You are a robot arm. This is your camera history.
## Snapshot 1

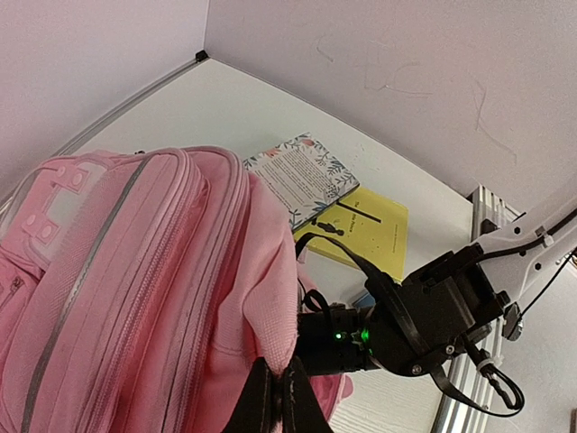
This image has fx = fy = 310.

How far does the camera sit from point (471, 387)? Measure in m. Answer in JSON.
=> {"value_m": 0.353}
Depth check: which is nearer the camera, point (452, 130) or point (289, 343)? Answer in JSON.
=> {"value": "point (289, 343)"}
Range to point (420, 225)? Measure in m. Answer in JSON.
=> {"value_m": 0.521}
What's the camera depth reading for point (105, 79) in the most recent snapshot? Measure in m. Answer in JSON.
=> {"value_m": 0.472}
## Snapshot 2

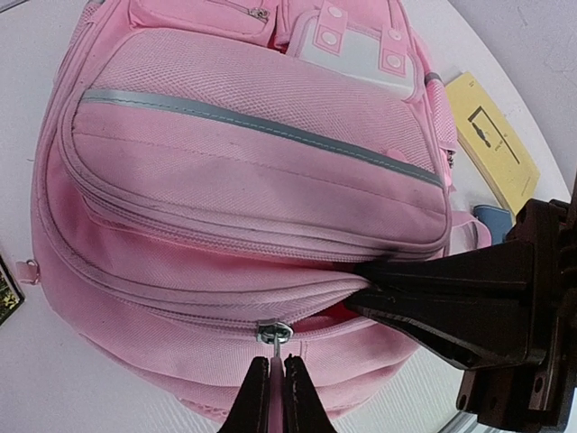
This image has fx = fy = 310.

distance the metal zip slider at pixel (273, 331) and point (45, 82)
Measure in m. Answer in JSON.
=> {"value_m": 0.332}
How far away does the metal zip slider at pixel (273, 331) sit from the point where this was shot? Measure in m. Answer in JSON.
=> {"value_m": 0.104}
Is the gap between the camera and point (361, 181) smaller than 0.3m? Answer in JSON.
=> {"value": true}
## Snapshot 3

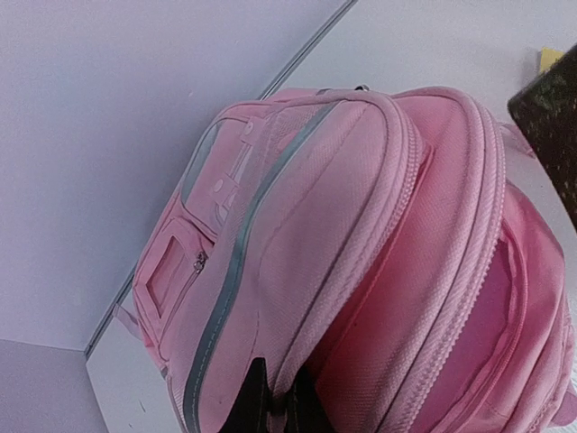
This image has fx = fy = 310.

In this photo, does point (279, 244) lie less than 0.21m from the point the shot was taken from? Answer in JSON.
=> {"value": true}
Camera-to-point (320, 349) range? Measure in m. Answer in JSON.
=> {"value_m": 0.078}
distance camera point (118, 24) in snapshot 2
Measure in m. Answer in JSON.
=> {"value_m": 0.158}
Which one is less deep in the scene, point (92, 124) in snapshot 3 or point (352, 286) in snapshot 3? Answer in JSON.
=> {"value": "point (352, 286) in snapshot 3"}
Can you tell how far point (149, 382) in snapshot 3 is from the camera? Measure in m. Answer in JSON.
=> {"value_m": 0.409}
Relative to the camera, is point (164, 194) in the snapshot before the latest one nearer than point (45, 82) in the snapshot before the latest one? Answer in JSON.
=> {"value": true}
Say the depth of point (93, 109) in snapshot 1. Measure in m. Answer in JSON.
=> {"value_m": 0.486}
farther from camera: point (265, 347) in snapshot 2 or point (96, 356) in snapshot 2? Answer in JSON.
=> {"value": "point (96, 356) in snapshot 2"}
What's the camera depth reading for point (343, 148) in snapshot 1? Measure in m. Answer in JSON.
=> {"value_m": 0.585}
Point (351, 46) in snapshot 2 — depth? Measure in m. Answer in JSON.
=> {"value_m": 0.217}
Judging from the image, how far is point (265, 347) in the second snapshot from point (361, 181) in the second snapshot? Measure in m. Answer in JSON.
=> {"value_m": 0.087}
